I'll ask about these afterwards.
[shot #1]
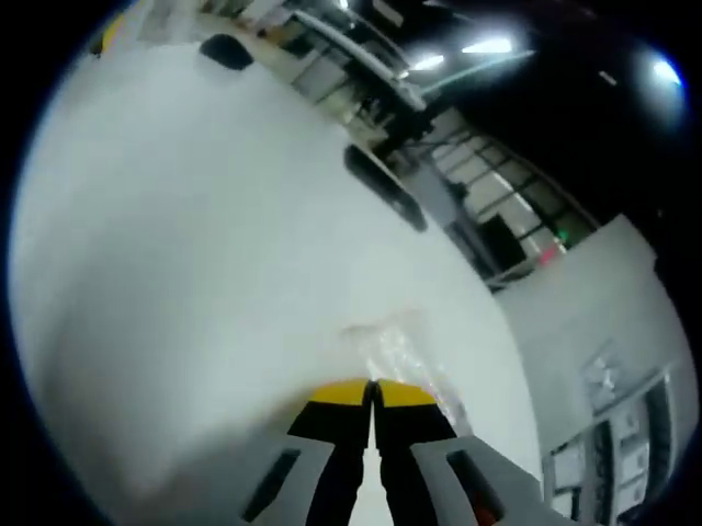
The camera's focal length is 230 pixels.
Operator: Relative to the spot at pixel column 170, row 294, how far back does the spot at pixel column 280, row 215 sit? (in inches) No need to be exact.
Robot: 3 inches
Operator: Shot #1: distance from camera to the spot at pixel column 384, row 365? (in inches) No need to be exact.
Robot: 6 inches
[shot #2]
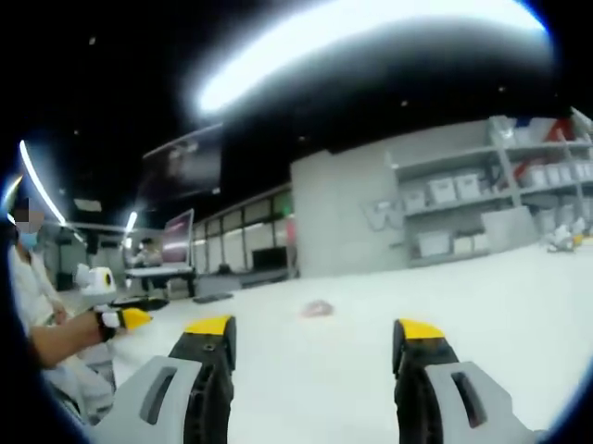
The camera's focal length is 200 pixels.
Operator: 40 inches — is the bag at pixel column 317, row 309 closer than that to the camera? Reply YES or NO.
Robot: YES
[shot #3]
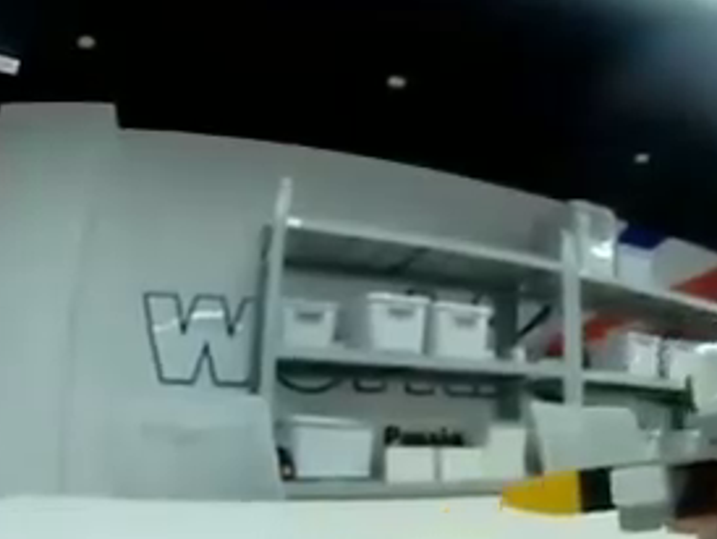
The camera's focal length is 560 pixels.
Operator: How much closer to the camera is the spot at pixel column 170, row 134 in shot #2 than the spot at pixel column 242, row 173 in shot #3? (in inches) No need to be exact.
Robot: 42 inches
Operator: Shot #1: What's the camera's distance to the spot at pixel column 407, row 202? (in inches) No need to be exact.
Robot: 14 inches
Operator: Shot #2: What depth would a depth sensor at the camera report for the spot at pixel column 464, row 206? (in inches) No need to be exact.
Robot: 81 inches
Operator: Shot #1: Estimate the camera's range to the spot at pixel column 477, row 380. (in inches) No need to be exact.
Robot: 10 inches
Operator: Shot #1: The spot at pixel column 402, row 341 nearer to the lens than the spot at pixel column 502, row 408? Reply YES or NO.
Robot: YES
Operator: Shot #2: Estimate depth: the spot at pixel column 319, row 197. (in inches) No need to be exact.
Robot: 121 inches
